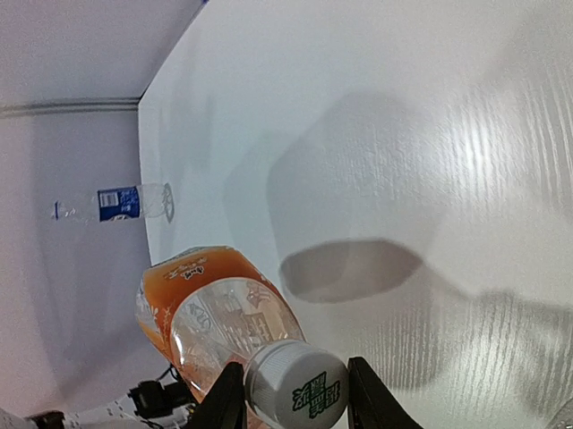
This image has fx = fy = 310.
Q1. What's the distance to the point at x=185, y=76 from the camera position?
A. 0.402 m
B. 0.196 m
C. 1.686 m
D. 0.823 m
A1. A. 0.402 m

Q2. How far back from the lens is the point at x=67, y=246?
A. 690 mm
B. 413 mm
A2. A. 690 mm

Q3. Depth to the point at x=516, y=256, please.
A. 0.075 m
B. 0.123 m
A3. B. 0.123 m

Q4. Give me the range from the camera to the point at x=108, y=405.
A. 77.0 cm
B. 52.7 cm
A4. B. 52.7 cm

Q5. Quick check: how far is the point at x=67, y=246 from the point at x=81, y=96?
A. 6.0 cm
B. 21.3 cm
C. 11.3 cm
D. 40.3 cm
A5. D. 40.3 cm

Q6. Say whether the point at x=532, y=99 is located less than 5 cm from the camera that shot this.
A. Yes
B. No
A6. B. No

